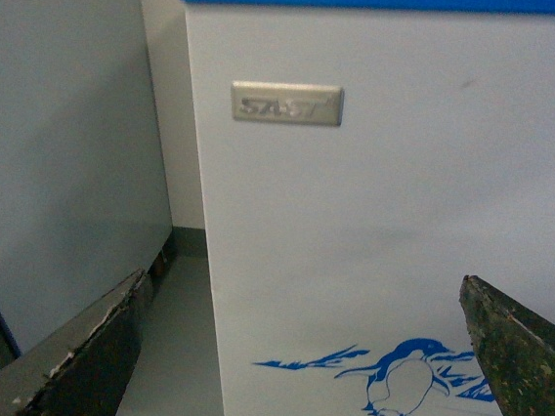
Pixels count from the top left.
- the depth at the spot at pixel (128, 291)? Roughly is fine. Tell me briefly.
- Looks like 9 cm.
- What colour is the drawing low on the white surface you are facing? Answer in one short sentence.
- The drawing is blue.
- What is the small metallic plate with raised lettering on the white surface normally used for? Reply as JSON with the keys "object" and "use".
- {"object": "metallic nameplate", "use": "showing a brand or product name"}
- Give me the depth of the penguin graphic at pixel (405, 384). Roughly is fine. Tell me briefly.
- 38 cm.
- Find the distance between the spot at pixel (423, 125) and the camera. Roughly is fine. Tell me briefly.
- 25 cm or so.
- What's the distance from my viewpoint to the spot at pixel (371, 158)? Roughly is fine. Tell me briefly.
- Depth: 26 cm.
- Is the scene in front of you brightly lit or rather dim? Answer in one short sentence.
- The scene is rather dim, with soft shadows on the pale surfaces.
